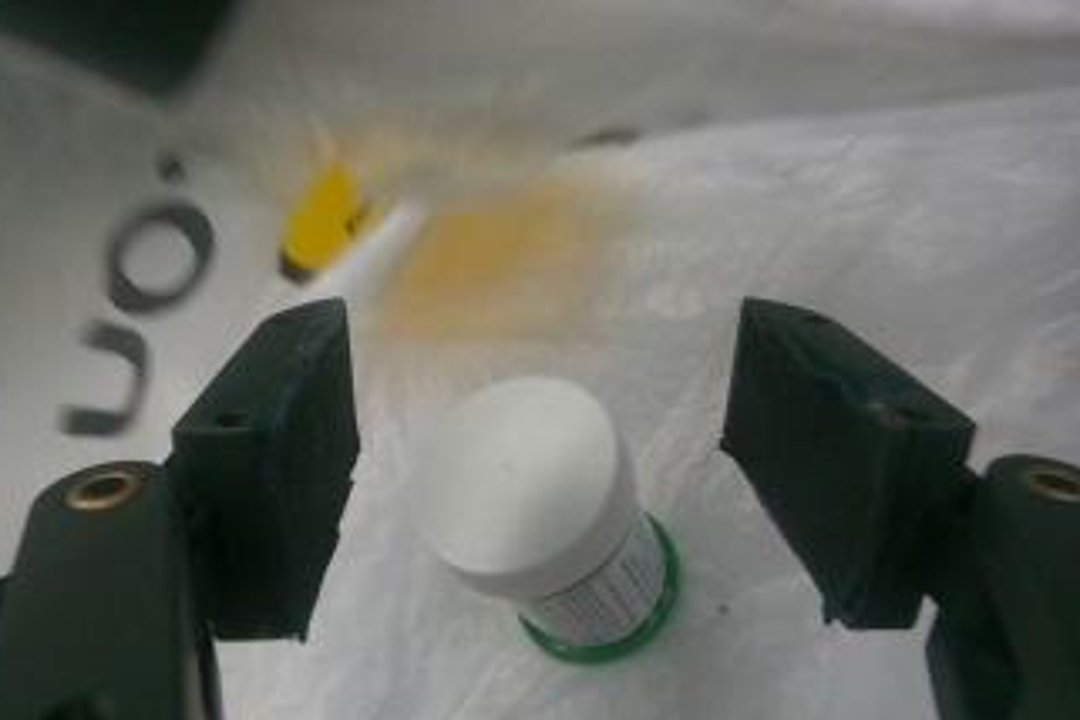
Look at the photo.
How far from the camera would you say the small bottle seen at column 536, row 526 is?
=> About 12.1 centimeters
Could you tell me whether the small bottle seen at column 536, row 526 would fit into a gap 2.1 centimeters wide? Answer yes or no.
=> No
